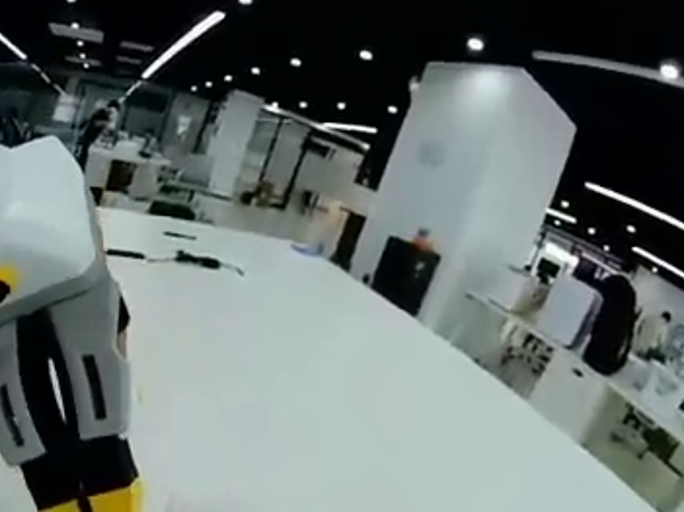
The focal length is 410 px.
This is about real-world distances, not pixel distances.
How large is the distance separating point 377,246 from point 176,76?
4252mm

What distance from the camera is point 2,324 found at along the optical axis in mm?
129

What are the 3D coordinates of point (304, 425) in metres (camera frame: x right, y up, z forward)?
(-0.054, -0.248, 0.570)

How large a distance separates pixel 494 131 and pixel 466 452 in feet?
7.45

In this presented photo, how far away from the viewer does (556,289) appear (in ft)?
7.27

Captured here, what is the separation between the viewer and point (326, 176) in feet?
17.25

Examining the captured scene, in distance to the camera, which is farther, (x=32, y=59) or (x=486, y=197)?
(x=32, y=59)

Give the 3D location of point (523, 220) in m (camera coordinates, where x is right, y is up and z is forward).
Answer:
(1.293, 0.295, 2.787)

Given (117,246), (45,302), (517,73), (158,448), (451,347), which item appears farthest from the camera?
(517,73)

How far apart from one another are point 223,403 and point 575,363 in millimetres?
2148

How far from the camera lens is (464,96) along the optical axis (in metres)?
2.66

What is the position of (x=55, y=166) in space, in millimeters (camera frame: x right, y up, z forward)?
(-99, 37, 119)

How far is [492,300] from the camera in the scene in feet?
8.16

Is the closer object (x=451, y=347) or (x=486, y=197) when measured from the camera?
(x=451, y=347)

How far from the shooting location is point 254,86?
5.40m

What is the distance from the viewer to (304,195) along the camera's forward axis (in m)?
5.34

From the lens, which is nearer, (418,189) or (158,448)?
(158,448)

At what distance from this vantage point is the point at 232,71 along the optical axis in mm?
5274

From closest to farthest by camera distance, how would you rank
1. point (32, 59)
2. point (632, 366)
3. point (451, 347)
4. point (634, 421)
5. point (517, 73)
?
point (451, 347) < point (632, 366) < point (517, 73) < point (634, 421) < point (32, 59)

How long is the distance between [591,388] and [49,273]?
97.75 inches

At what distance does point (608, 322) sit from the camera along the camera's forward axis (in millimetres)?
2082

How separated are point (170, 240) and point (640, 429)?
12.062 ft

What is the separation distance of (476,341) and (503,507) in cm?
238.6
